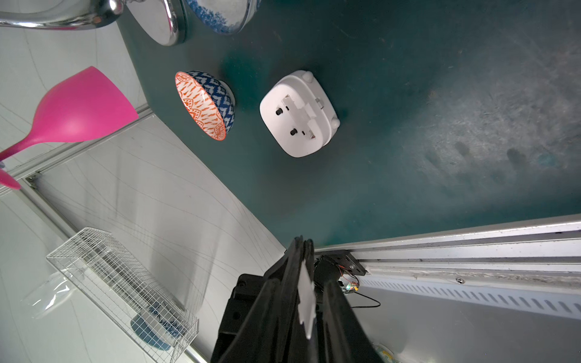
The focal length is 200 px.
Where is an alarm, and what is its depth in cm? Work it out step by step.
Pixel: (298, 112)
Edge pixels: (270, 132), (327, 97)
Span in pixels = √((327 − 270)² + (132 − 97)²) = 67 px
Actual span ≈ 8.7 cm
Distance = focal length × actual span / span in pixels = 200 × 8.7 / 67 = 26.0 cm
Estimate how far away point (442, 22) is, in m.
0.150
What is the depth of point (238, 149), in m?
0.481
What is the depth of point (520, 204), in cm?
18.7
